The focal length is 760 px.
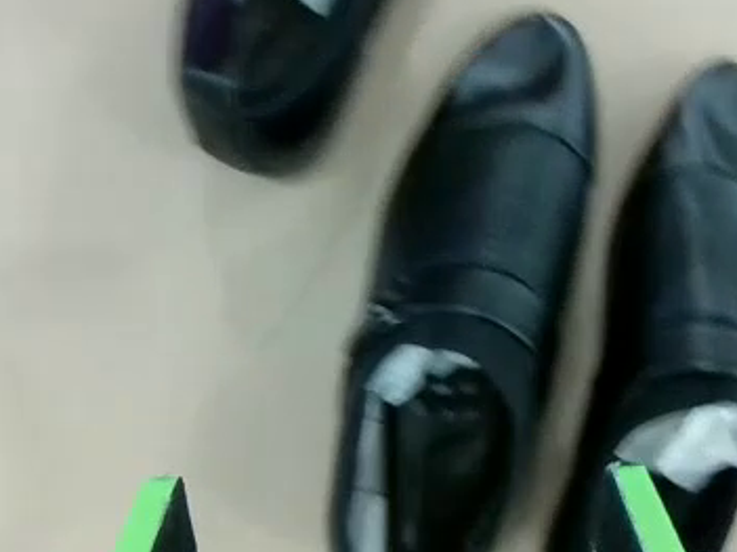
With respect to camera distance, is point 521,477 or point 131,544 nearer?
point 131,544

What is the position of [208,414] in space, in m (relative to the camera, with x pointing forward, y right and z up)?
(0.365, -0.079, -0.068)

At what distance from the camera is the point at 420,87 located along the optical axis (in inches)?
14.32

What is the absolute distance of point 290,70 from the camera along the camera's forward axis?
288 mm

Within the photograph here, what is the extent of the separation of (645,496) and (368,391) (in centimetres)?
15.8

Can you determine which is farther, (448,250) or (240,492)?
(240,492)

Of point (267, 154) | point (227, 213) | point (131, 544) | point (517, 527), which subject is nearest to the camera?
point (131, 544)

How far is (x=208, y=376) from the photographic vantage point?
366 mm

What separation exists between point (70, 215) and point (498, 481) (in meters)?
0.259

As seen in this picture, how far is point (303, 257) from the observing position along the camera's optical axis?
1.196ft

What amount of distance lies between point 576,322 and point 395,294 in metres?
0.108

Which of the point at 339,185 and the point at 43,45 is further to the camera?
the point at 43,45

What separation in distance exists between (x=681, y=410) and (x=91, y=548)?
0.982ft

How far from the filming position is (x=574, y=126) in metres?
0.314

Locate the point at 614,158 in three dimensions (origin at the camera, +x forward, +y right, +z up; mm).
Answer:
(350, 118, 56)

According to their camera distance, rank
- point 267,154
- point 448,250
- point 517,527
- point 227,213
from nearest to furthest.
1. point 448,250
2. point 267,154
3. point 517,527
4. point 227,213

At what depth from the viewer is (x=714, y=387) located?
24.7 centimetres

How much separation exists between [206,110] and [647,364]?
0.629 ft

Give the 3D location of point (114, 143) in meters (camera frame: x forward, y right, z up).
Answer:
(0.381, -0.133, 0.069)

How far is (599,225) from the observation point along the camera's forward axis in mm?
349

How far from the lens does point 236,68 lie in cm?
30.0

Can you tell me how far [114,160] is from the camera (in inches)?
14.97

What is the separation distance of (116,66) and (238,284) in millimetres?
138
